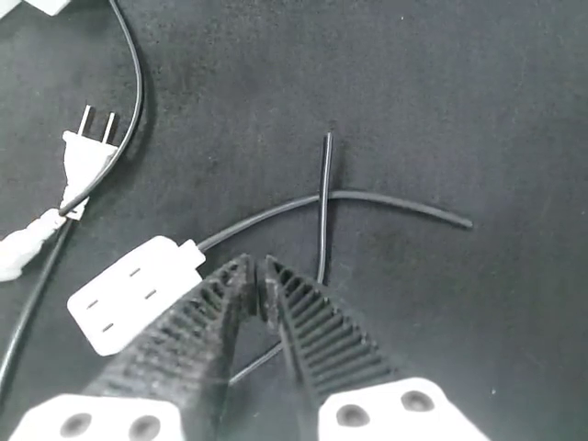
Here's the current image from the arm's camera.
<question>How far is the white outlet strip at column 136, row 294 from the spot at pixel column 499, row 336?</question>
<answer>6.0 inches</answer>
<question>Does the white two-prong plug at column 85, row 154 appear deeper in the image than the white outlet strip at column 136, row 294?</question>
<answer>yes</answer>
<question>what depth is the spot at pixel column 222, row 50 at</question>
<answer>8.1 inches</answer>
